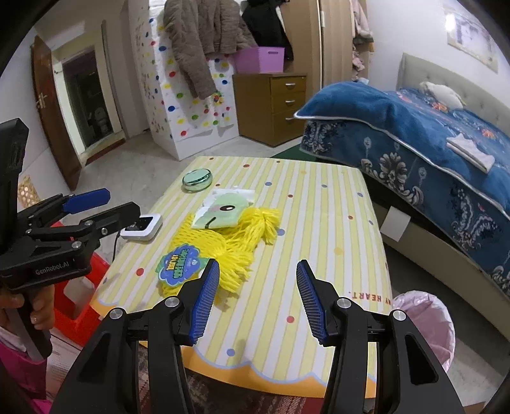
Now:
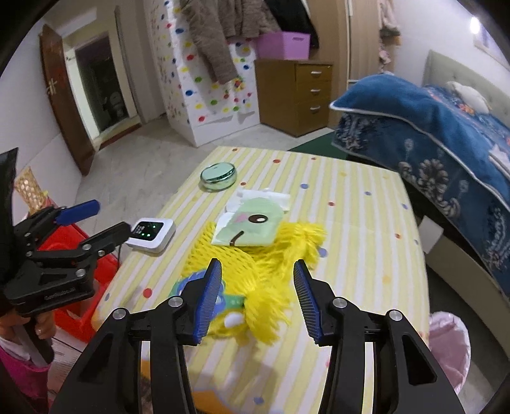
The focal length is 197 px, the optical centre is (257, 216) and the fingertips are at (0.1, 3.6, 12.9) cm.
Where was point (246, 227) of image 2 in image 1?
[218, 214]
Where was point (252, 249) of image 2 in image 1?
[223, 231]
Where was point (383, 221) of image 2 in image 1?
[338, 206]
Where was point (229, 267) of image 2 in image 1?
[204, 242]
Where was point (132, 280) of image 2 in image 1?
[126, 266]
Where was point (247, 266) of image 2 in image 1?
[217, 239]
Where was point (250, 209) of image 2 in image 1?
[221, 202]
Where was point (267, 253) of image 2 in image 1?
[234, 233]
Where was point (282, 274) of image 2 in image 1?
[244, 246]
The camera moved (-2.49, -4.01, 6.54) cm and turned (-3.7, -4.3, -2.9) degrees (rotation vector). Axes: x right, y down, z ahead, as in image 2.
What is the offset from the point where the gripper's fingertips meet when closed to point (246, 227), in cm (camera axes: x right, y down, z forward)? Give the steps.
Match in image 1: (218, 214)
Lens distortion: small
Without the rotation = (218, 214) rotated by (3.7, 4.3, 2.9) degrees = (234, 200)
Shift in y = 200 - 227 = -27 px
Pixels from centre = 200 - 216 = -16 px
Depth = (focal length * move down - pixels from centre * move ahead) / shift = (197 * (-4.01) - (-16) * 6.54) / (-27) = (-789.97 - (-104.64)) / (-27) = -685.33 / (-27) = 25.4 cm
Right of the camera = (x - centre x) * depth / focal length = (246 - 257) * 25.4 / 197 = -1.4 cm
Down from the camera = (y - centre y) * depth / focal length = (227 - 216) * 25.4 / 197 = 1.4 cm
From the fingertips = (right, down, depth) - fingertips = (-1.4, 1.4, 25.4) - (0.1, 3.6, 12.9) = (-1.5, -2.2, 12.5) cm
Is that point where the fingertips would close? no
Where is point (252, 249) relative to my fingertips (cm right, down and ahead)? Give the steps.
Match in image 1: (223, 231)
Lens distortion: small
Without the rotation = (223, 231) rotated by (3.7, 4.3, 2.9) degrees = (238, 217)
Shift in y = 217 - 249 = -32 px
Pixels from centre = 217 - 216 = 1 px
Depth = (focal length * move down - pixels from centre * move ahead) / shift = (197 * (-4.01) - 1 * 6.54) / (-32) = (-789.97 - 6.54) / (-32) = -796.51 / (-32) = 24.9 cm
Right of the camera = (x - centre x) * depth / focal length = (252 - 257) * 24.9 / 197 = -0.6 cm
Down from the camera = (y - centre y) * depth / focal length = (249 - 216) * 24.9 / 197 = 4.2 cm
From the fingertips = (right, down, depth) - fingertips = (-0.6, 4.2, 24.9) - (0.1, 3.6, 12.9) = (-0.7, 0.6, 12.0) cm
Is that point where the fingertips would close? no
